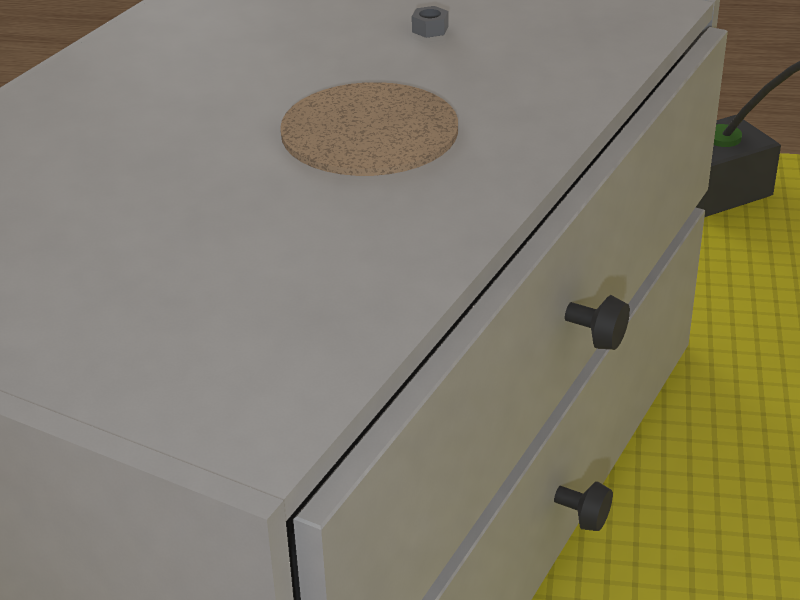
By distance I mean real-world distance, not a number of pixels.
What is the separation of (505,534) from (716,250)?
45.4 cm

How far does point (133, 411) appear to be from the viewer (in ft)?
1.774

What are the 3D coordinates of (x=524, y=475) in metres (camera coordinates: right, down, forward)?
(0.064, 0.090, 0.711)

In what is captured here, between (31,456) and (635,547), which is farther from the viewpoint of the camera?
(635,547)

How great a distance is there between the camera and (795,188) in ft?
3.805

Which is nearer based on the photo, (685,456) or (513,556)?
(513,556)

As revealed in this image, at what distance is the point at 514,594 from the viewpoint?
0.754 m

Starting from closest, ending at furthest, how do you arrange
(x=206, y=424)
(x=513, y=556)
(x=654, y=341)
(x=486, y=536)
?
(x=206, y=424) → (x=486, y=536) → (x=513, y=556) → (x=654, y=341)

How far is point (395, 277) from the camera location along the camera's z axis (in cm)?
61.0

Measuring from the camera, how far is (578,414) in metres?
0.770

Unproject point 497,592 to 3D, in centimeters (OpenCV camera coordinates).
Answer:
(5.1, 15.2, 72.4)

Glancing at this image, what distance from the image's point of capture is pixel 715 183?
110.9 cm

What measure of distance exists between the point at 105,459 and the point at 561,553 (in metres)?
0.386

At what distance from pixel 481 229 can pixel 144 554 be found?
213 mm

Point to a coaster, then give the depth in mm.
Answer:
[369,129], 709 mm

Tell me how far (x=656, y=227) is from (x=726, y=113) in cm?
194.1

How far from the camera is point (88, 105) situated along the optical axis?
746mm

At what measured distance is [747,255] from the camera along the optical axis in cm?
108.2
